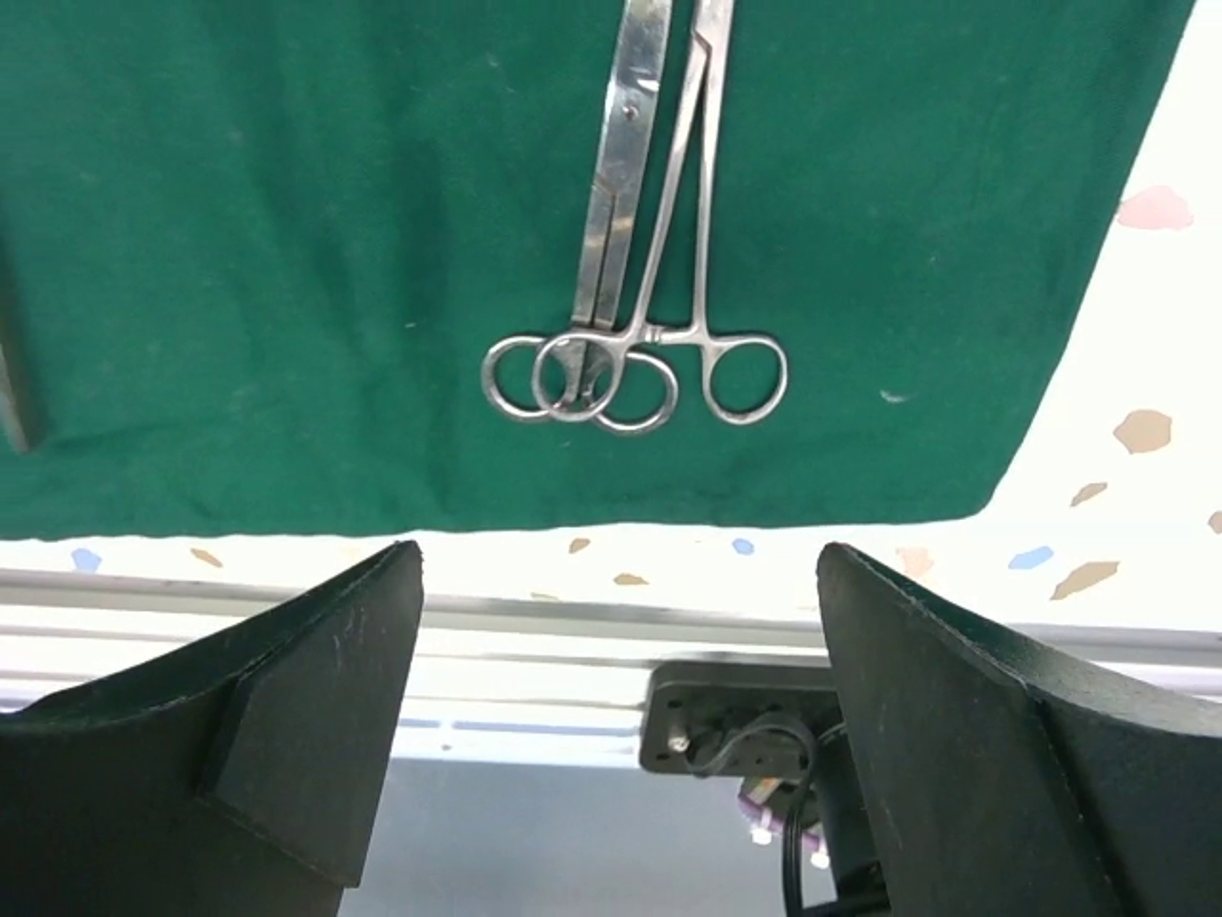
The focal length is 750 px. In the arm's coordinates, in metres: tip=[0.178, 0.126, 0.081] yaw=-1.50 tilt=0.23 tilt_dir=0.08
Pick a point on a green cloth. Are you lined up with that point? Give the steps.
Green cloth: pixel (287, 209)
Where the gripper would land: (622, 378)
Offset right in the image ≈ -0.080 m
Offset up in the image ≈ 0.047 m
Image right, in the arm's axes = (cos(yaw), sin(yaw)) = (cos(-1.50), sin(-1.50)) = (0.071, -0.997)
Image up, in the arm's axes = (-sin(yaw), cos(yaw)) = (0.997, 0.071)
Move = offset right × image right + offset up × image up = -0.080 × (0.071, -0.997) + 0.047 × (0.997, 0.071) = (0.041, 0.083) m
Target = tip + move = (0.178, 0.126) + (0.041, 0.083) = (0.219, 0.209) m
Distance to move = √(0.041² + 0.083²) = 0.093 m
Lined up (within 0.02 m)? 0.093 ≥ 0.02, so no
